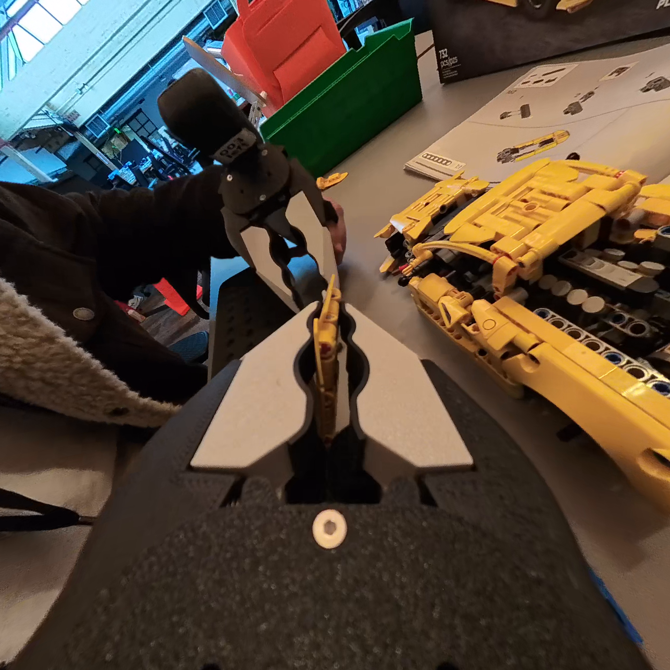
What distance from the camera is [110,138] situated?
491.9cm

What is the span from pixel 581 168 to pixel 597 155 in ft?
0.282

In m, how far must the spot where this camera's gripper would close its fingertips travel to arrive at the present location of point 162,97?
0.181

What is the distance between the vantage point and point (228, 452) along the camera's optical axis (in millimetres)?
67

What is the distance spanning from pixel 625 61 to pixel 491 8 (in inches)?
7.80

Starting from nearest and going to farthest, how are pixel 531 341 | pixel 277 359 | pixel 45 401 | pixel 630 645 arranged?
pixel 630 645 → pixel 277 359 → pixel 531 341 → pixel 45 401

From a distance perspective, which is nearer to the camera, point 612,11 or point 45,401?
point 45,401

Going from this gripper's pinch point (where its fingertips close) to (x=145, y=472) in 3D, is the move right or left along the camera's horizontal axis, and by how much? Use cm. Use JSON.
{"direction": "left", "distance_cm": 4.1}

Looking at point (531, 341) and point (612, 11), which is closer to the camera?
point (531, 341)

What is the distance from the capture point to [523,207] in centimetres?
14.5

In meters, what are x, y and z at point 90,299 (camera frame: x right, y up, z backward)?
(-0.236, 0.034, -0.271)

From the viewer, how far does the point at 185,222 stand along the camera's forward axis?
36.0 cm

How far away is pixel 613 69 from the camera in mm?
273

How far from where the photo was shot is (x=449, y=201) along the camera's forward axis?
0.734ft

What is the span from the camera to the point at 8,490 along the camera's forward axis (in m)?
0.178

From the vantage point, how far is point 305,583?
0.043 metres

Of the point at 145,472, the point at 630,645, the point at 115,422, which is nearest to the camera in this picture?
the point at 630,645

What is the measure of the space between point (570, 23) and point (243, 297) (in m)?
0.488

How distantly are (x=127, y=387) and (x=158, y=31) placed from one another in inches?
276.01

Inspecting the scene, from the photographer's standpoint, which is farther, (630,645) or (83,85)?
(83,85)

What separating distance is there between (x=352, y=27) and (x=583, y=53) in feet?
2.754

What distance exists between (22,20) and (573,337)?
24.473 ft

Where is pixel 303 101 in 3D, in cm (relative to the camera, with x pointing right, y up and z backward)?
(-6.8, 50.7, -61.0)

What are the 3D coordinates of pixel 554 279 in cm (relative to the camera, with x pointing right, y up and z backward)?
(11.2, 2.8, -14.4)

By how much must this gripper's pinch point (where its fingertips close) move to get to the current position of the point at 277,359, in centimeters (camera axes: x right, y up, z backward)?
(-1.9, -2.3, 5.7)

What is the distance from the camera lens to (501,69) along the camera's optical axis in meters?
0.400

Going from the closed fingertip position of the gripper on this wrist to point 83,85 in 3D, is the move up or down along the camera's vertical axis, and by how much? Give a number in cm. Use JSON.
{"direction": "up", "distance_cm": 398.4}
